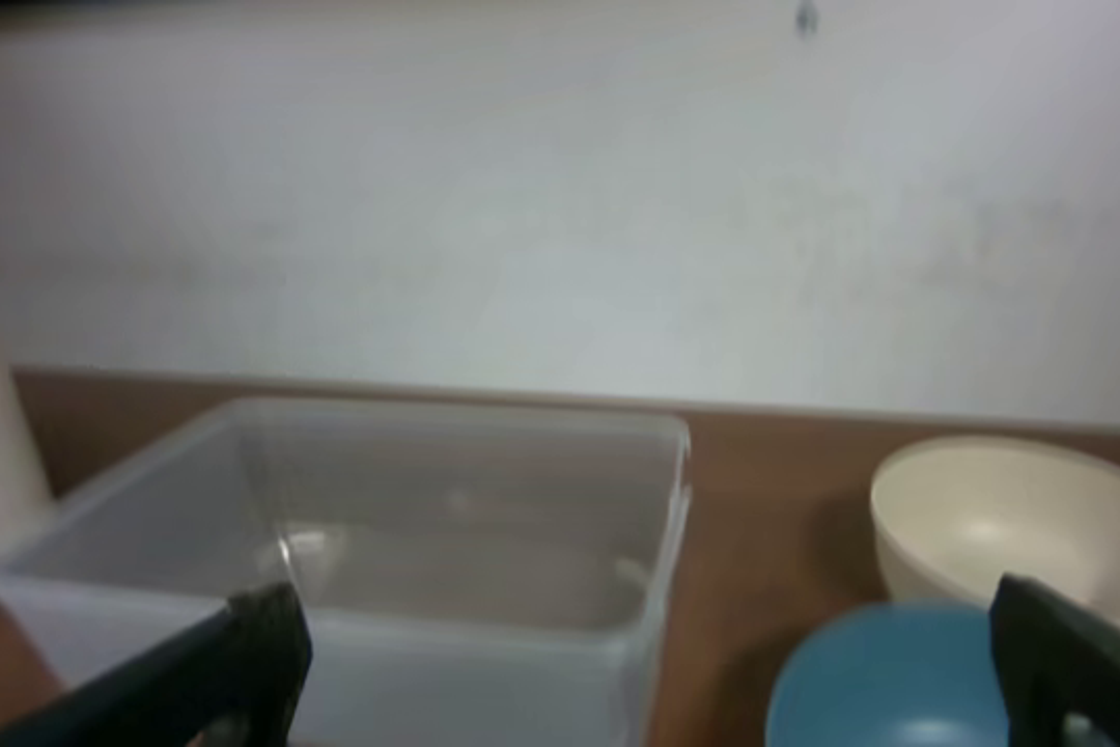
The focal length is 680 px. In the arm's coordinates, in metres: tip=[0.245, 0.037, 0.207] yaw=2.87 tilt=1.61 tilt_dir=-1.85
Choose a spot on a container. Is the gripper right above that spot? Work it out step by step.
Container: at (992, 507)
Where the gripper would land: below the image
Error right in the image: about 0.227 m
Error up in the image: about 0.295 m
Image right, in the arm's axes = (cos(yaw), sin(yaw)) = (cos(2.87), sin(2.87)) = (-0.963, 0.268)
Image up, in the arm's axes = (-sin(yaw), cos(yaw)) = (-0.268, -0.963)
Move = error right * image right + error up * image up = 0.227 * (-0.963, 0.268) + 0.295 * (-0.268, -0.963) = (-0.298, -0.223) m
Target = tip + move = (0.245, 0.037) + (-0.298, -0.223) = (-0.053, -0.186) m
Length of the move = sqrt((-0.298)^2 + (-0.223)^2) = 0.372 m
Lined up (within 0.02 m)? 0.372 >= 0.02, so no
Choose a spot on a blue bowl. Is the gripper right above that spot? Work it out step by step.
Blue bowl: at (884, 683)
Where the gripper would land: below the image
Error right in the image: about 0.107 m
Error up in the image: about 0.151 m
Image right, in the arm's axes = (cos(yaw), sin(yaw)) = (cos(2.87), sin(2.87)) = (-0.963, 0.268)
Image up, in the arm's axes = (-sin(yaw), cos(yaw)) = (-0.268, -0.963)
Move = error right * image right + error up * image up = 0.107 * (-0.963, 0.268) + 0.151 * (-0.268, -0.963) = (-0.144, -0.117) m
Target = tip + move = (0.245, 0.037) + (-0.144, -0.117) = (0.101, -0.080) m
Length of the move = sqrt((-0.144)^2 + (-0.117)^2) = 0.186 m
Lined up (within 0.02 m)? 0.186 >= 0.02, so no
